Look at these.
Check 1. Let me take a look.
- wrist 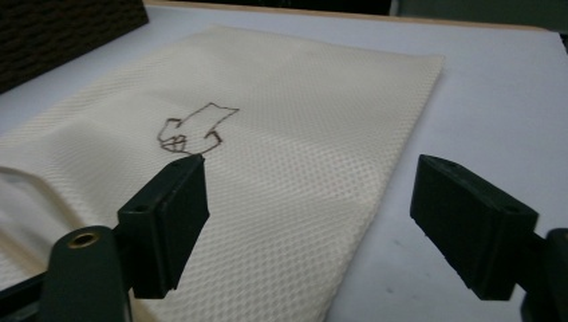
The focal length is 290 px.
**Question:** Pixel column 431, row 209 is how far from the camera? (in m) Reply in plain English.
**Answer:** The camera is separated from pixel column 431, row 209 by 0.090 meters.

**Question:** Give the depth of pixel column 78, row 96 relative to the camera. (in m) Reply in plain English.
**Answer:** From the viewpoint of this photo, pixel column 78, row 96 is 0.305 meters away.

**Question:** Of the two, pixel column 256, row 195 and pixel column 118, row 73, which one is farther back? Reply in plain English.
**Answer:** Out of pixel column 256, row 195 and pixel column 118, row 73, the one further from the camera is pixel column 118, row 73.

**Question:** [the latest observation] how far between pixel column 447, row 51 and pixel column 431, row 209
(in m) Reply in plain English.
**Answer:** Measured point to point, pixel column 447, row 51 and pixel column 431, row 209 are 0.287 meters apart.

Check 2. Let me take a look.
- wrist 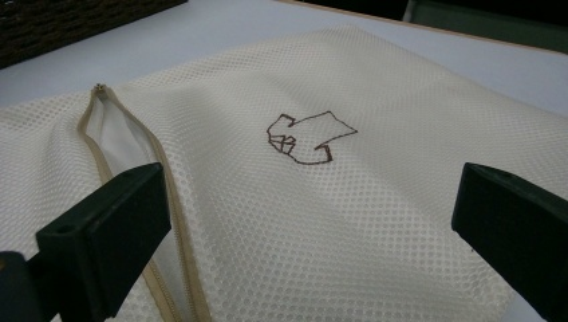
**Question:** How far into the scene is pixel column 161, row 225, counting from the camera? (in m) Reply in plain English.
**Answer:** The camera's distance to pixel column 161, row 225 comes out to 0.083 meters.

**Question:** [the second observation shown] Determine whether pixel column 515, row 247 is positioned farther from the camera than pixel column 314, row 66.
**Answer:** no

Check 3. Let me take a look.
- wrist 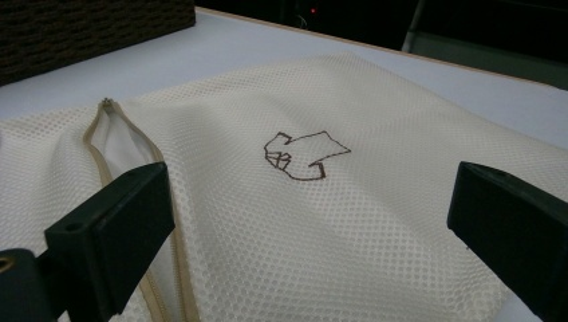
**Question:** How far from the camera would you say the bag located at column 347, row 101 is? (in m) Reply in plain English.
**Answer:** From the viewpoint of this photo, the bag located at column 347, row 101 is 0.303 meters away.

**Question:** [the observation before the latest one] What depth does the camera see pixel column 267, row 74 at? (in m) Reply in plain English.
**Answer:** The z-distance from the camera to pixel column 267, row 74 is 0.288 meters.

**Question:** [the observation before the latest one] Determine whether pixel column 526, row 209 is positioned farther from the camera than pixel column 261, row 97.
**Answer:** no

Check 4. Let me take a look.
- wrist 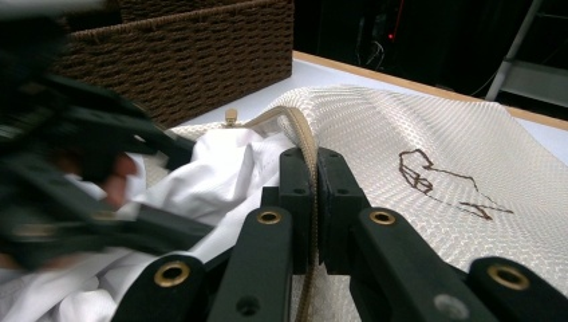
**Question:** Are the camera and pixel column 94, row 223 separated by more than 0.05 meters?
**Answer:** yes

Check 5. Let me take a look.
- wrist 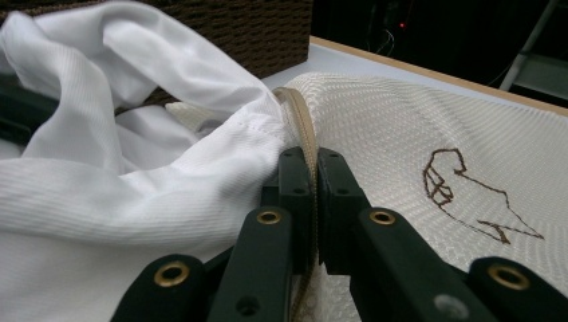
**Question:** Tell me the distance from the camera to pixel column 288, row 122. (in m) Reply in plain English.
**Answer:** Measured from the camera, pixel column 288, row 122 is 0.161 meters away.

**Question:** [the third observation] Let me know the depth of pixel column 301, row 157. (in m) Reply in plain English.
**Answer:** The distance from the camera to pixel column 301, row 157 is 0.233 meters.

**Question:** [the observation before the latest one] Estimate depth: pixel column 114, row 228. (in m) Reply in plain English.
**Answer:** Pixel column 114, row 228 has a depth from the camera of 0.112 meters.

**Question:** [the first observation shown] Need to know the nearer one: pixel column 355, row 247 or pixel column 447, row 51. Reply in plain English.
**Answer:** Comparing how far pixel column 355, row 247 and pixel column 447, row 51 are from the camera, the nearer is pixel column 355, row 247.

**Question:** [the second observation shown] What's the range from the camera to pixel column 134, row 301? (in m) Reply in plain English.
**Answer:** In camera coordinates, pixel column 134, row 301 has a depth of 0.117 meters.

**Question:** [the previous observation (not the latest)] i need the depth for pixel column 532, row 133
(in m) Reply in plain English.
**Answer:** The depth of pixel column 532, row 133 is 0.337 meters.

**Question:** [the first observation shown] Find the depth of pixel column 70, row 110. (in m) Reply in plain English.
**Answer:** The depth of pixel column 70, row 110 is 0.283 meters.

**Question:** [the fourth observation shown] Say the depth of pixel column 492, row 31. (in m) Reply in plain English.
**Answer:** The camera sees pixel column 492, row 31 at a depth of 1.358 meters.

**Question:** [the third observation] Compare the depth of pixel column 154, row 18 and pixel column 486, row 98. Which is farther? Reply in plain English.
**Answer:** Between pixel column 154, row 18 and pixel column 486, row 98, the more distant from the lens is pixel column 154, row 18.

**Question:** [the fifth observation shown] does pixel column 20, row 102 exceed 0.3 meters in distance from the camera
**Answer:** no

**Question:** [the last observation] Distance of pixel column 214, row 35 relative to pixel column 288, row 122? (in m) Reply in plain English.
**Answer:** The actual distance between pixel column 288, row 122 and pixel column 214, row 35 is close to 0.216 meters.

